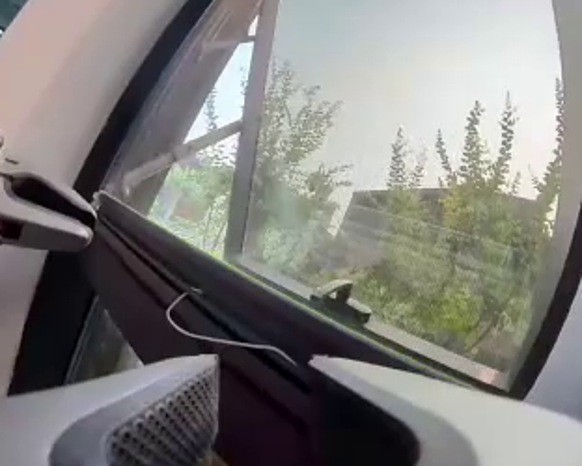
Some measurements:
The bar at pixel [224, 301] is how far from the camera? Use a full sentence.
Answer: The camera sees the bar at pixel [224, 301] at a depth of 0.208 metres.
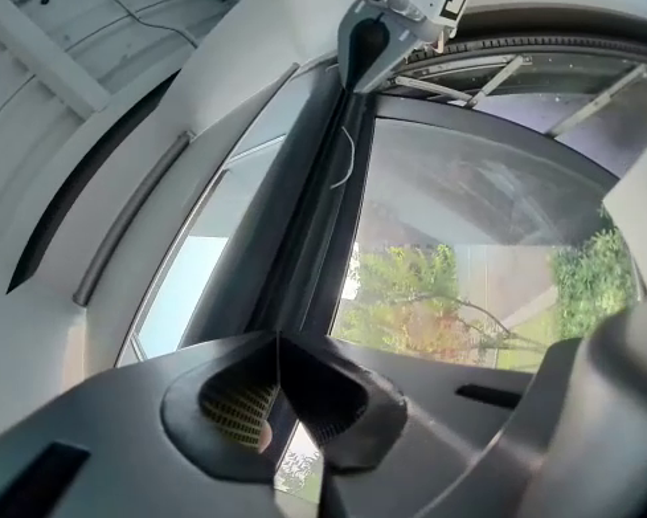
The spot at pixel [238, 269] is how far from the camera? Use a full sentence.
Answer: The camera sees the spot at pixel [238, 269] at a depth of 0.158 metres.
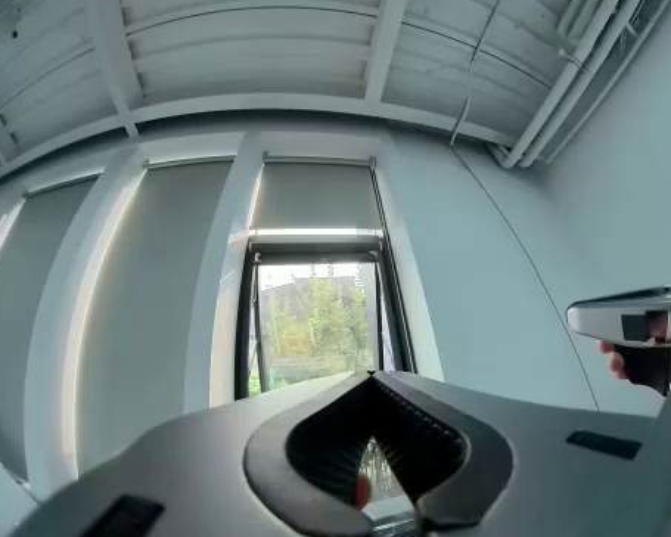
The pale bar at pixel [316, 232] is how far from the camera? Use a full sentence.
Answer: The camera sees the pale bar at pixel [316, 232] at a depth of 1.199 metres.
